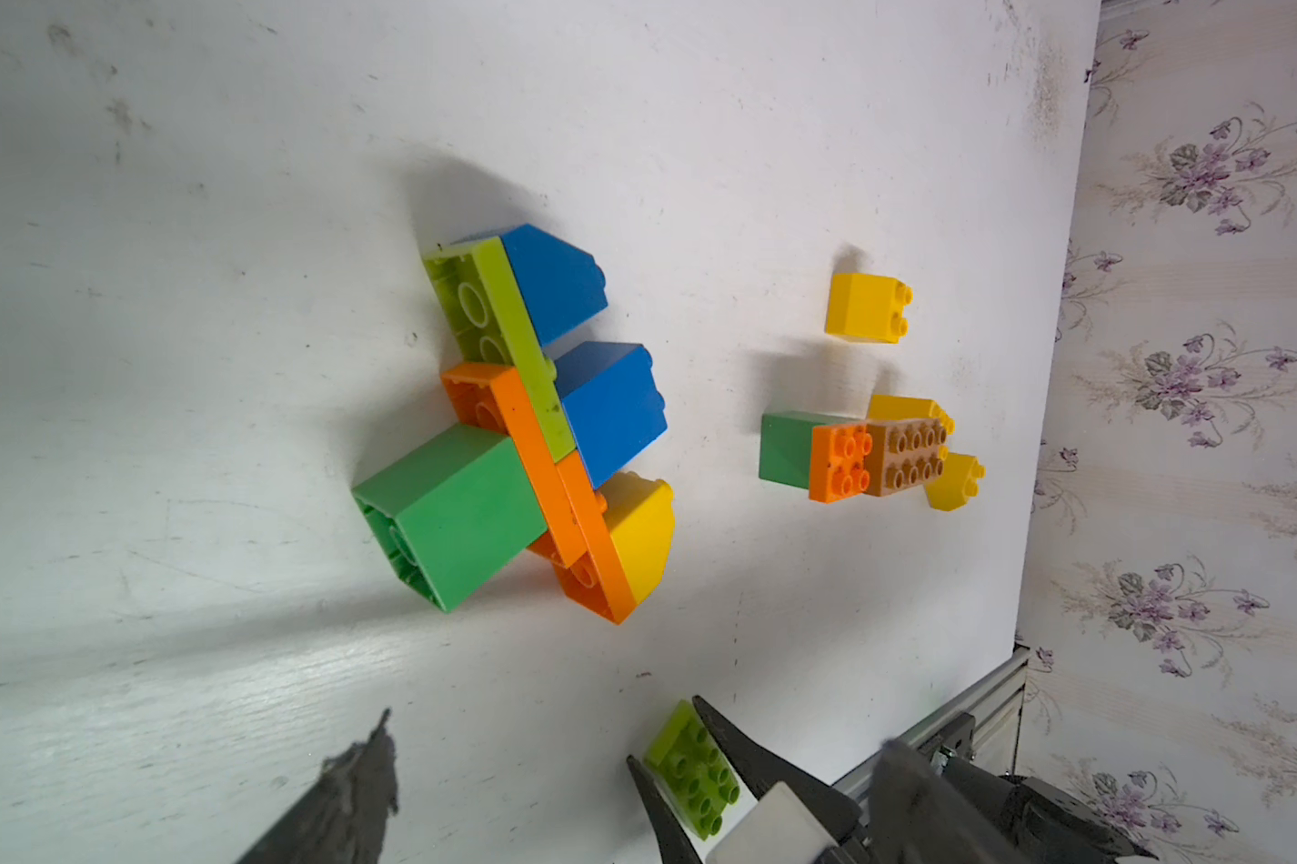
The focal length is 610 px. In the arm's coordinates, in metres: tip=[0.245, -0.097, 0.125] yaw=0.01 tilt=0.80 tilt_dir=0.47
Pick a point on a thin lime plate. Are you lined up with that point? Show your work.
Thin lime plate: at (693, 779)
Going straight down, the gripper lands at: (360, 567)
Offset right in the picture: about 0.136 m
Offset up in the picture: about -0.127 m
Picture right, in the arm's axes = (cos(yaw), sin(yaw)) = (cos(0.01), sin(0.01)) = (1.000, 0.010)
Picture up, in the arm's axes = (-sin(yaw), cos(yaw)) = (-0.010, 1.000)
Move = offset right * picture right + offset up * picture up = 0.136 * (1.000, 0.010) + (-0.127) * (-0.010, 1.000) = (0.137, -0.126) m
New position = tip + move = (0.245, -0.097) + (0.137, -0.126) = (0.382, -0.223) m
Length of the move = sqrt(0.137^2 + (-0.126)^2) = 0.186 m
Lined up (within 0.02 m)? 0.186 >= 0.02, so no
